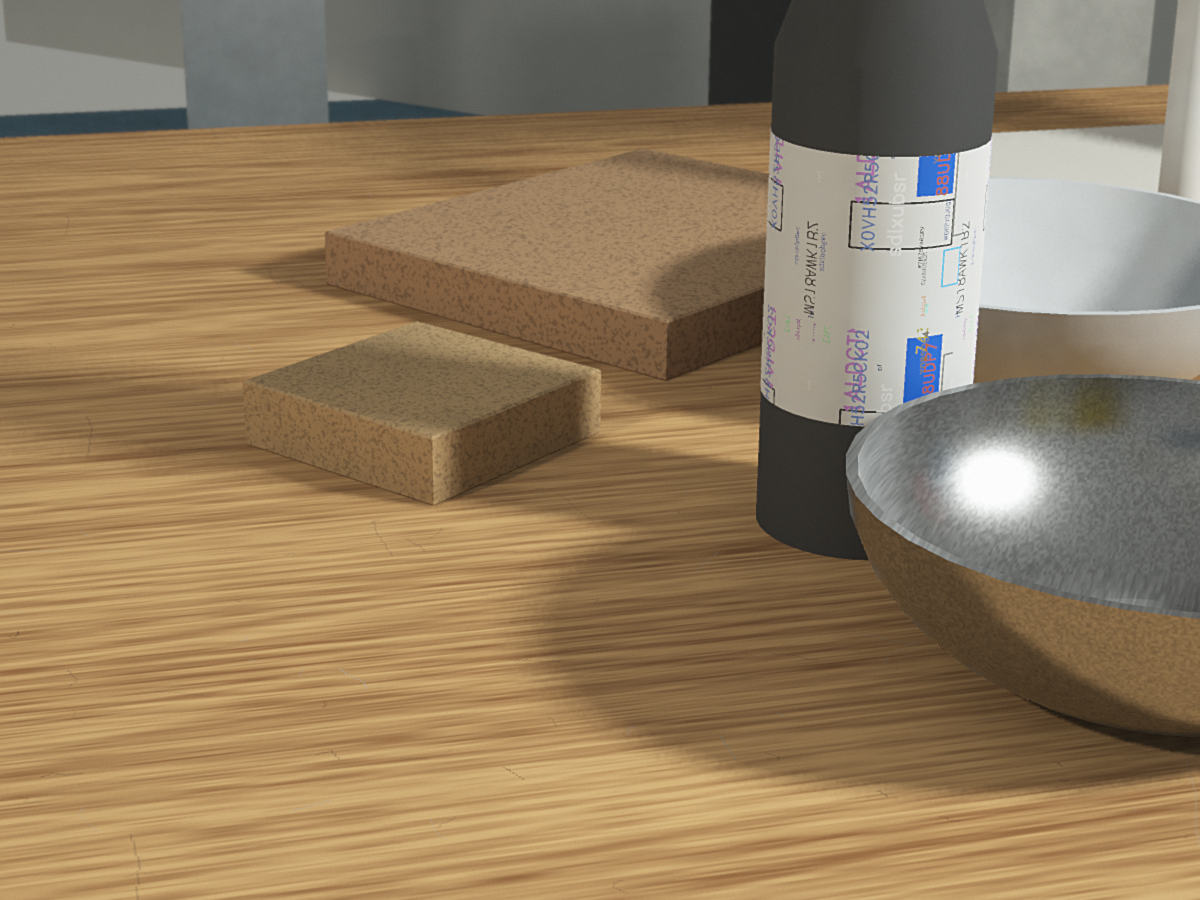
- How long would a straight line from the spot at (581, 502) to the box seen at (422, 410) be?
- approximately 5.6 centimeters
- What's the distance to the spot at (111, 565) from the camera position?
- approximately 58.2 centimeters
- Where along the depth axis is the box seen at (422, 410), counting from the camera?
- approximately 63.7 centimeters
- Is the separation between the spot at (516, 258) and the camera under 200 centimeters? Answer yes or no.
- yes
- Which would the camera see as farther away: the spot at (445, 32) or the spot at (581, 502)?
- the spot at (445, 32)
